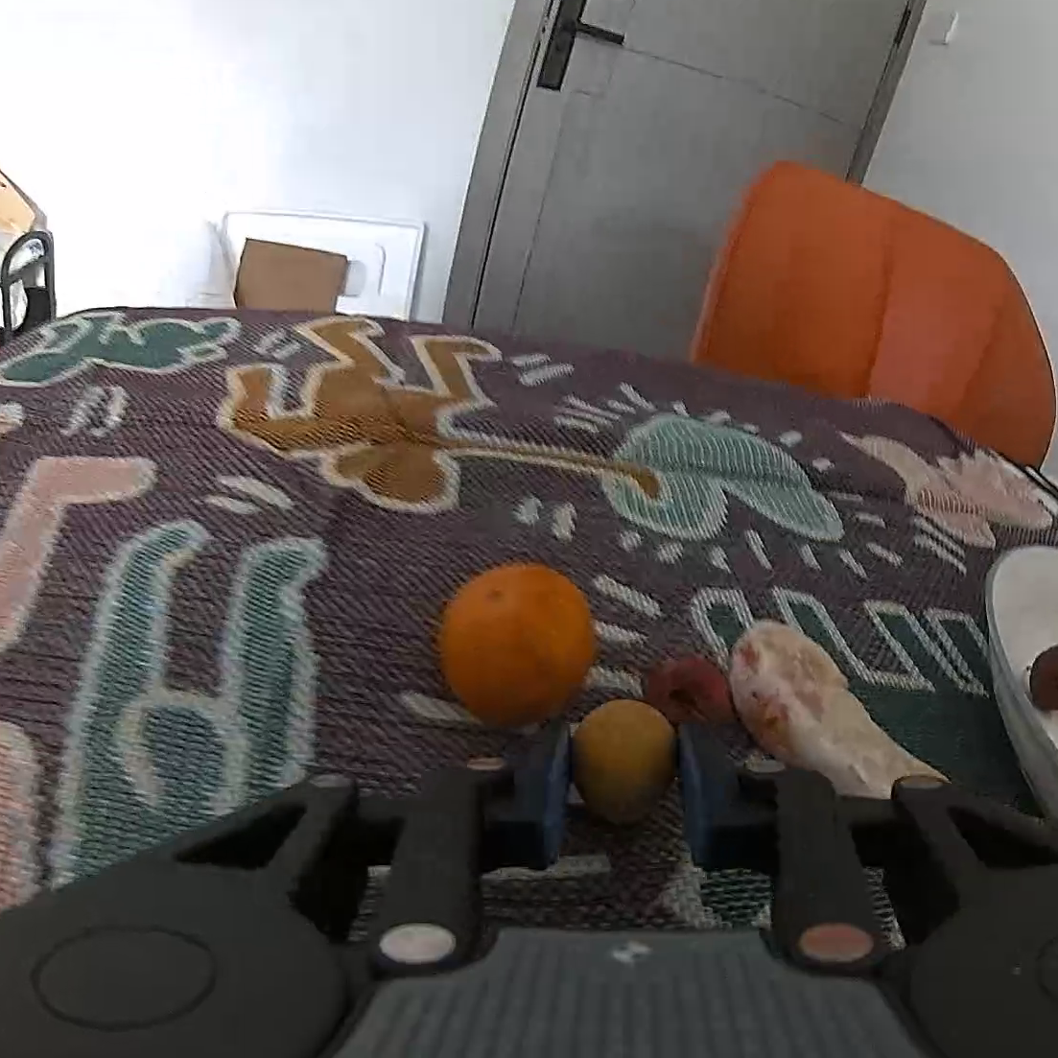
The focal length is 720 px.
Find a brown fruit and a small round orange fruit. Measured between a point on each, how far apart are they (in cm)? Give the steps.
Brown fruit: pixel (623, 744), depth ≈ 13.4 cm
Small round orange fruit: pixel (516, 632), depth ≈ 17.1 cm
Offset in the image plane ≈ 3.2 cm
Depth offset = 17.1 − 13.4 = 3.7 cm
Total distance = √(offset in the image plane² + depth offset²) = √(3.2² + 3.7²) = 4.9 cm
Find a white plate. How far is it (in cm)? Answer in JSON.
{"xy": [1048, 597], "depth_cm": 27.5}
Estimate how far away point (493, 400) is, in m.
0.329
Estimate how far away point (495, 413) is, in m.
0.303
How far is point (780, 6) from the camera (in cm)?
120.1
